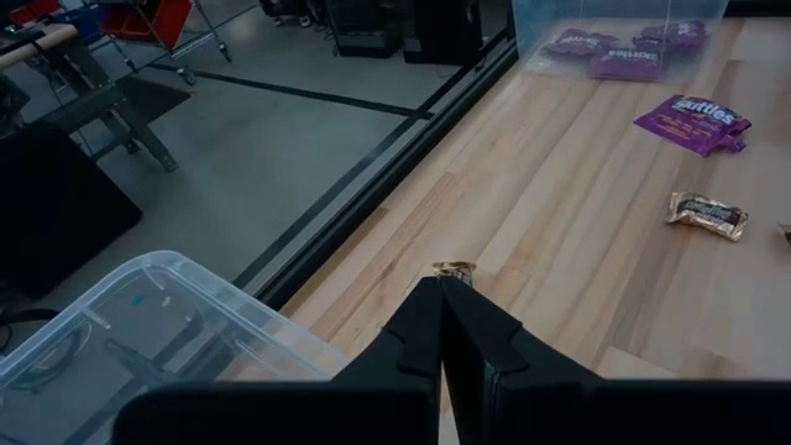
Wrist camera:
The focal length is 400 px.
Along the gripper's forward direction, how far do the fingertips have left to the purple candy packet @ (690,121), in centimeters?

31.3 centimetres

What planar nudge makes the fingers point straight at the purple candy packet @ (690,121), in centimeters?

right: 28.1 centimetres, then up: 1.8 centimetres

